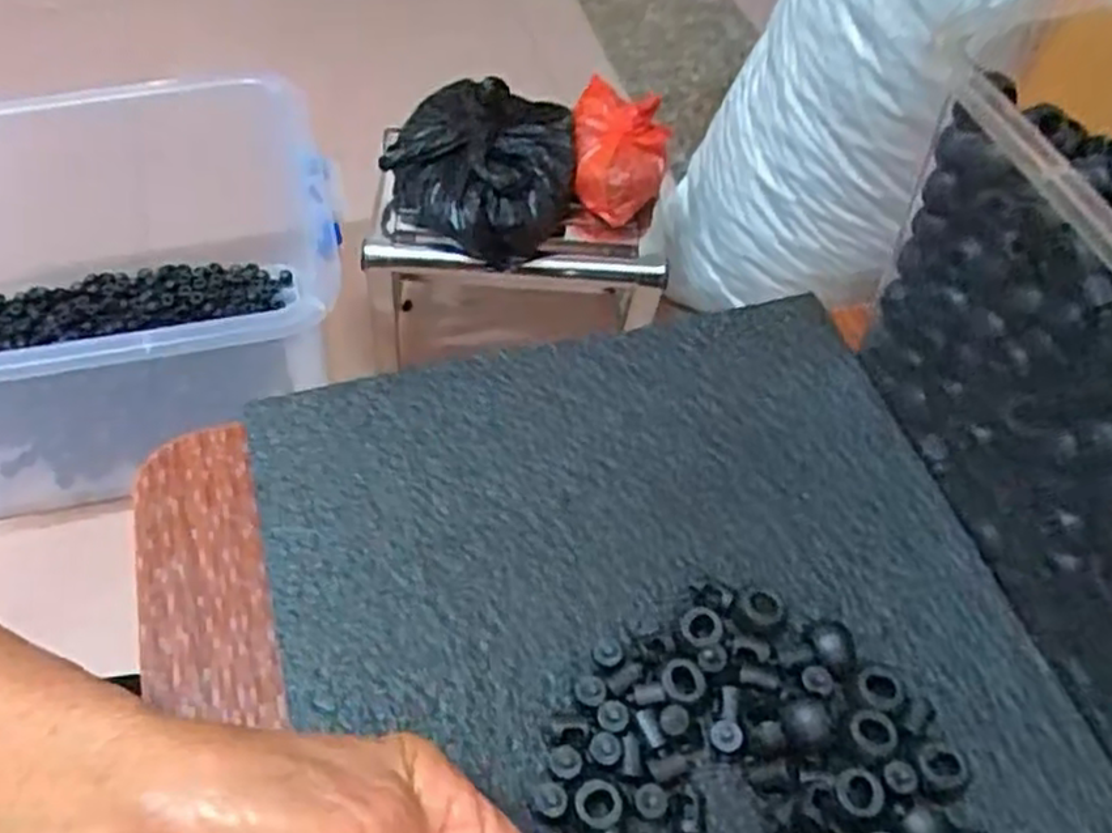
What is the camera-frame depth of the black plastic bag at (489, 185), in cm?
87.0
